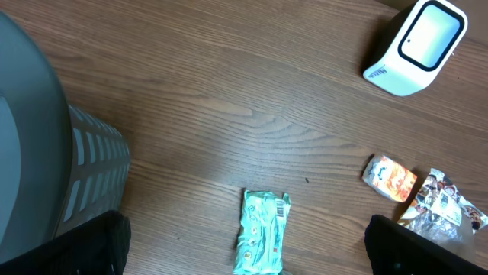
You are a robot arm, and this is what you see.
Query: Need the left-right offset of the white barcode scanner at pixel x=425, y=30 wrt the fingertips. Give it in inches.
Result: Right: 10.4 inches
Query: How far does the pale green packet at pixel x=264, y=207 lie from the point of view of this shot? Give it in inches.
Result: 14.5 inches
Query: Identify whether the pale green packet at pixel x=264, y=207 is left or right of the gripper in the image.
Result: Right
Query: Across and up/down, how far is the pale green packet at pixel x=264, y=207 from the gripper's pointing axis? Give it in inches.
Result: Right: 1.2 inches; down: 7.2 inches
